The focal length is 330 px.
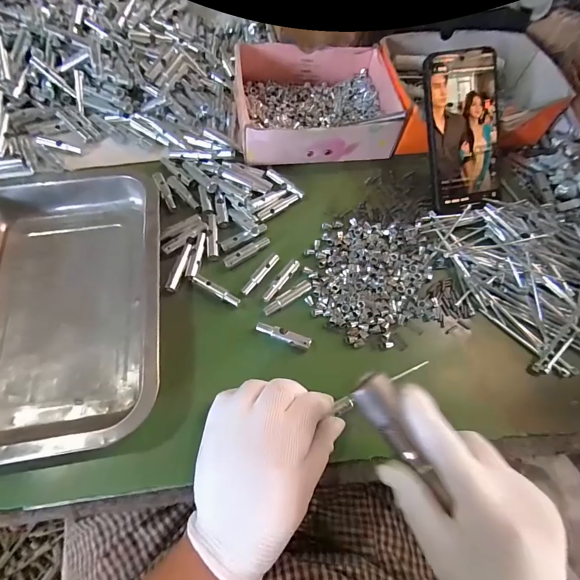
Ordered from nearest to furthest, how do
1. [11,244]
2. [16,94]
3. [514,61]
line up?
[11,244] → [16,94] → [514,61]

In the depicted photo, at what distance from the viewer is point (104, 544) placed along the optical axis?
350 millimetres

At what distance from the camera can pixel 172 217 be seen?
1.154 feet

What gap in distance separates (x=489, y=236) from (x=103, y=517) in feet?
1.65

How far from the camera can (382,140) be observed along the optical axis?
37.4 cm

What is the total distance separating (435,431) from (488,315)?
0.17 m

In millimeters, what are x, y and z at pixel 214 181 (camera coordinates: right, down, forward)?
(-81, -116, 357)

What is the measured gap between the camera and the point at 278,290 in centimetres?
32.2

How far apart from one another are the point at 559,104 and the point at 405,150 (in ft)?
0.55

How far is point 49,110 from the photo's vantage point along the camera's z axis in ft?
1.28

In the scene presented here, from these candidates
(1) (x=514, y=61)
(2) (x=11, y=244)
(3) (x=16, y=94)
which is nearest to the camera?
(2) (x=11, y=244)

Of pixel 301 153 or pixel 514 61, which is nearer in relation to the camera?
pixel 301 153

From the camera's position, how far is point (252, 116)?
39.2 centimetres

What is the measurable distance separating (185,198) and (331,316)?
0.663 ft

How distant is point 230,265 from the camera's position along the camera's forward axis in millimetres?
330

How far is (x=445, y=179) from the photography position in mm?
358

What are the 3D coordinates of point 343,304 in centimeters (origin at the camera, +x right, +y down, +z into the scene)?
(5.1, 1.4, 31.9)

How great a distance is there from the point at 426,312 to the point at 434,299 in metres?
0.02

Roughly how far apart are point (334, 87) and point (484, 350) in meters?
0.49

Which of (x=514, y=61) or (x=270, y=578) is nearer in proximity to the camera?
(x=270, y=578)

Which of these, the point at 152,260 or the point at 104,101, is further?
the point at 104,101

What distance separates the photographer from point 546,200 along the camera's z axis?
1.256 ft

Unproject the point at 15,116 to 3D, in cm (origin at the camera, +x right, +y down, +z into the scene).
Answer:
(-31.1, -19.7, 37.7)
